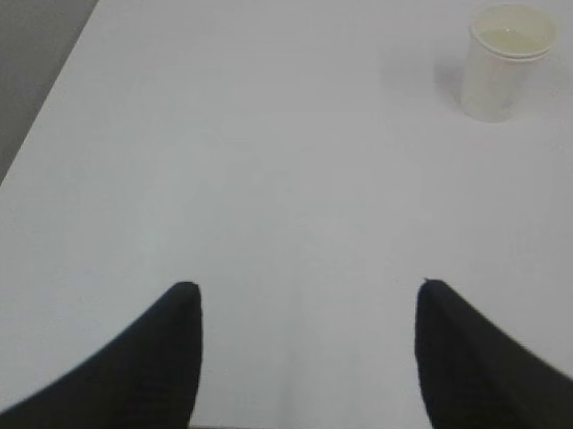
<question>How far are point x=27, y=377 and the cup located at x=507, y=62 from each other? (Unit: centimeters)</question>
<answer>The segment joining point x=27, y=377 and the cup located at x=507, y=62 has a length of 43.4 centimetres.</answer>
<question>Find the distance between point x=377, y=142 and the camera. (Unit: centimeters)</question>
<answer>The depth of point x=377, y=142 is 47.3 centimetres.</answer>
